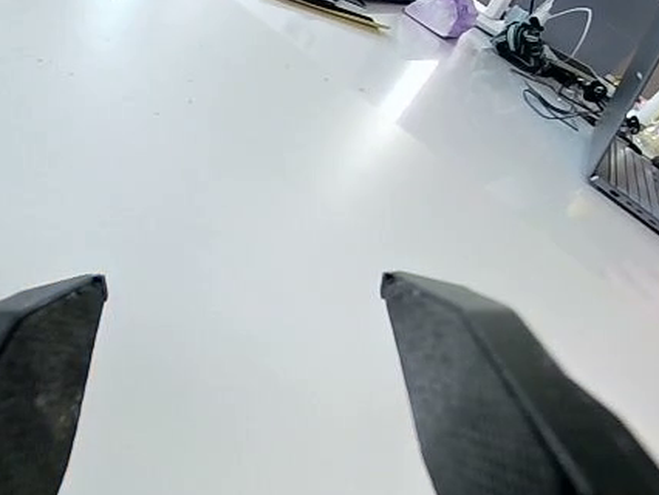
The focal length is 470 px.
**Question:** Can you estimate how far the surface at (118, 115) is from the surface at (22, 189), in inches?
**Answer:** 3.4 in

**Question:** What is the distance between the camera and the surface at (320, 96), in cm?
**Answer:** 41.5 cm

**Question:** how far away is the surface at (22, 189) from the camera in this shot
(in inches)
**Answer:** 7.4 in

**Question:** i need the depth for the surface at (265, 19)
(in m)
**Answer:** 0.482 m

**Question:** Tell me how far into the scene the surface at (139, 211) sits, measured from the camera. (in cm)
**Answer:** 21.7 cm

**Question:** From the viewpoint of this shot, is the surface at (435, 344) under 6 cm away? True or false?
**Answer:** false

